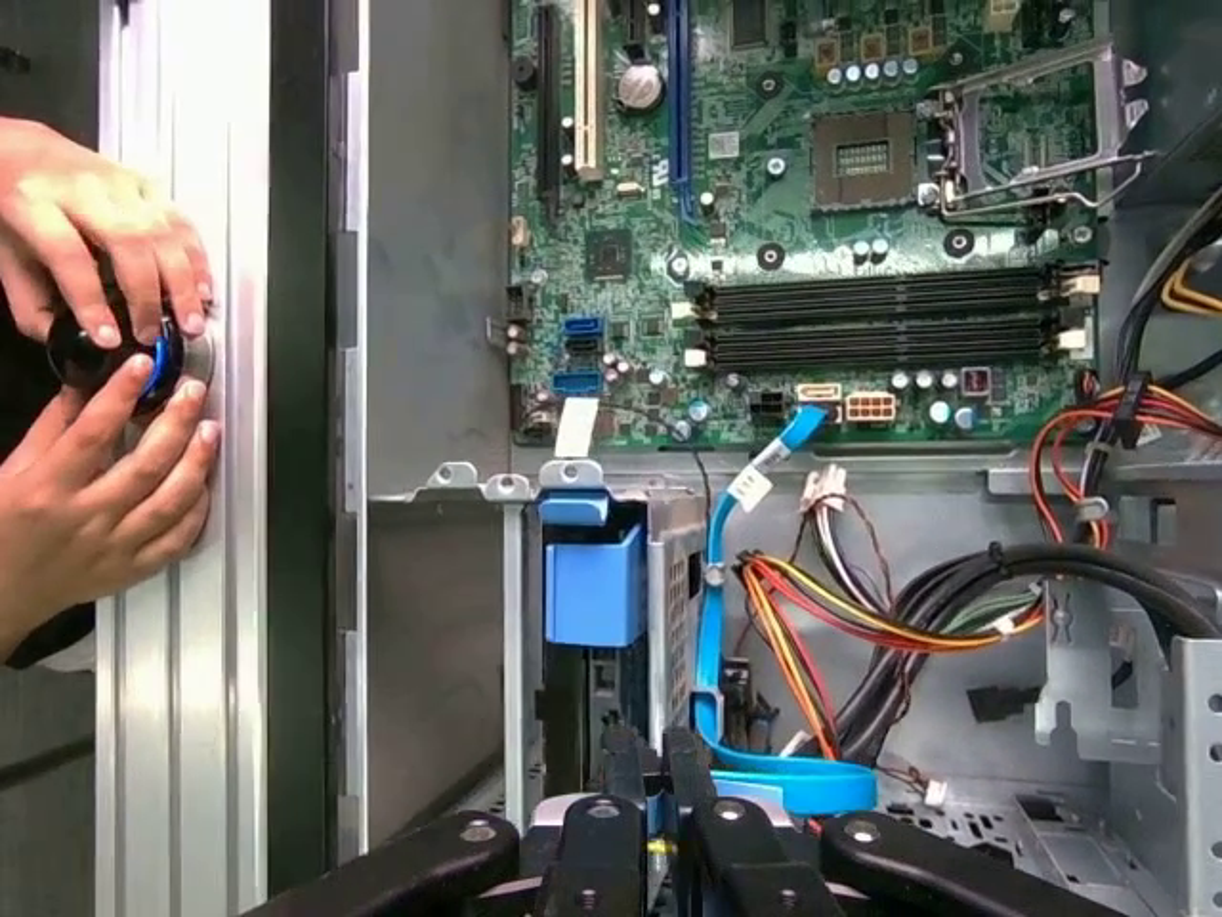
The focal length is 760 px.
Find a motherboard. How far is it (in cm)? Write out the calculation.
Location: (787, 205)
Endpoints: (512, 224), (1098, 224)
Size in pixels = 1098 - 512 = 586 px
Actual size ≈ 24.2 cm
Depth = focal length · actual size / size in pixels = 760 · 24.2 / 586 = 31.4 cm
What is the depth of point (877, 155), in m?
0.310
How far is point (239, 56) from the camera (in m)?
0.420
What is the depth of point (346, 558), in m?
0.204
